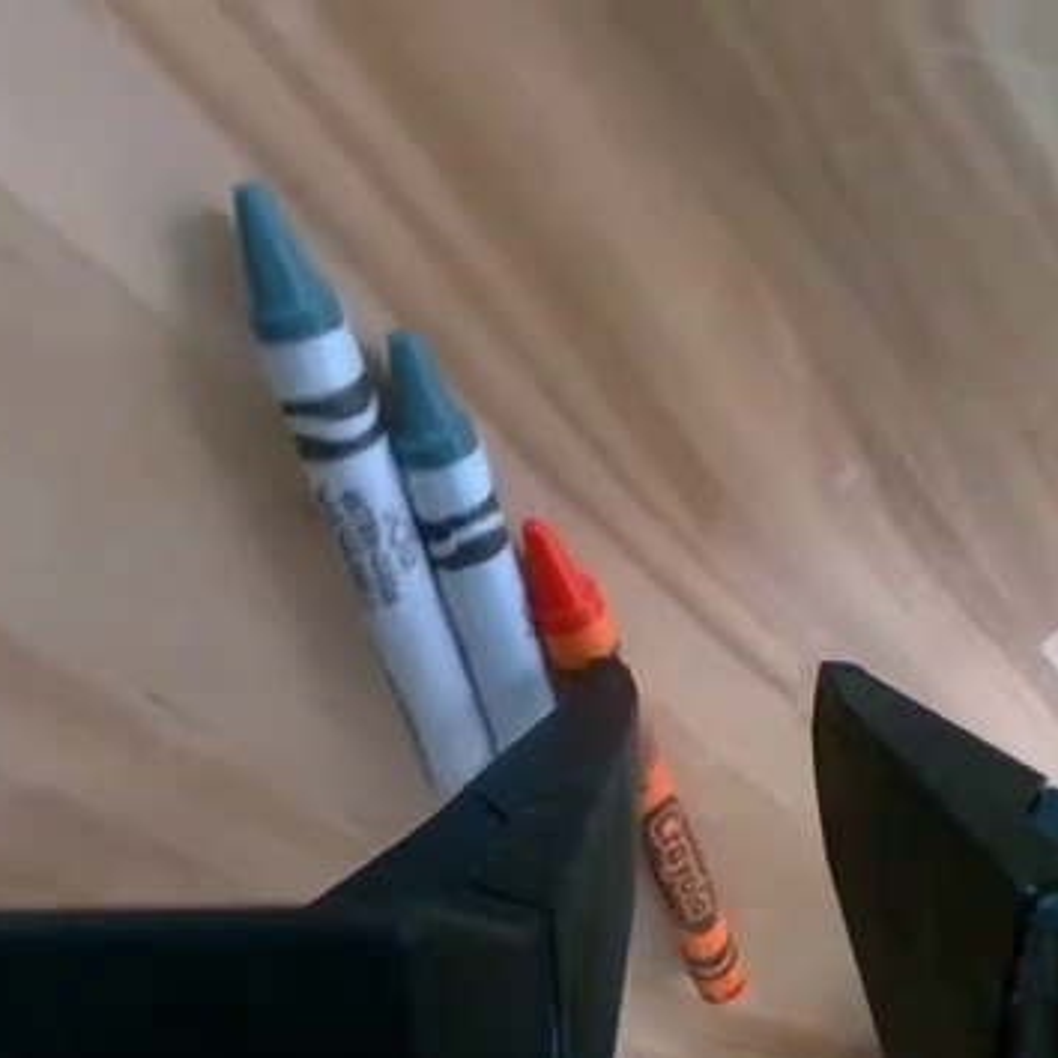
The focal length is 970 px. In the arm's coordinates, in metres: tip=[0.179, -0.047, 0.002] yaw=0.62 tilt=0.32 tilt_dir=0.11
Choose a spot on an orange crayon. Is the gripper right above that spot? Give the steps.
Orange crayon: at (566, 596)
Going straight down, the gripper lands at: (695, 623)
Gap right in the picture ≈ -0.018 m
Gap up in the picture ≈ 0.011 m
Picture right, in the arm's axes = (cos(yaw), sin(yaw)) = (cos(0.62), sin(0.62)) = (0.814, 0.581)
Picture up, in the arm's axes = (-sin(yaw), cos(yaw)) = (-0.581, 0.814)
Move = gap right × picture right + gap up × picture up = -0.018 × (0.814, 0.581) + 0.011 × (-0.581, 0.814) = (-0.021, -0.002) m
New position = tip + move = (0.179, -0.047) + (-0.021, -0.002) = (0.158, -0.049) m
Length of the move = √((-0.021)² + (-0.002)²) = 0.021 m
Lined up (within 0.02 m)? 0.021 ≥ 0.02, so no
